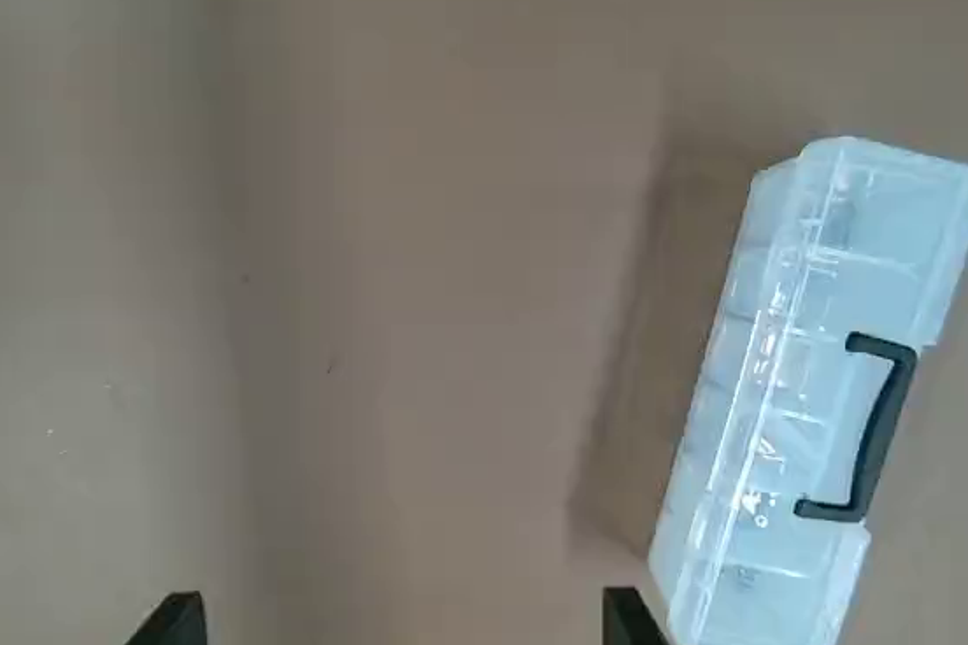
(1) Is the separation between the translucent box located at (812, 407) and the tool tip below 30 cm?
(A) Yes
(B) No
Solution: (B) No
